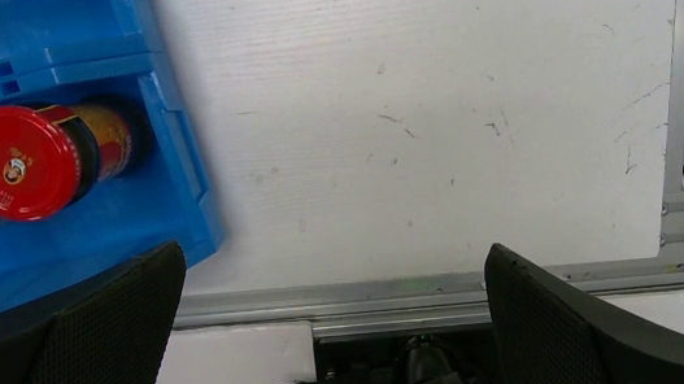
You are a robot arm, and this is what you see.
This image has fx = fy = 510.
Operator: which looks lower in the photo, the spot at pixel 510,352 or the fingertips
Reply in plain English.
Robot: The spot at pixel 510,352 is lower in the photo.
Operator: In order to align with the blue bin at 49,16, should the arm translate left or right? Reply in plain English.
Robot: Looks like left.
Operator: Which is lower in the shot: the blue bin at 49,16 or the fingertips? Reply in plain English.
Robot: In the shot, the fingertips appear lower than the blue bin at 49,16.
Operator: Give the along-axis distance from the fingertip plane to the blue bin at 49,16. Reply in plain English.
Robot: About 0.273 meters, forward only.
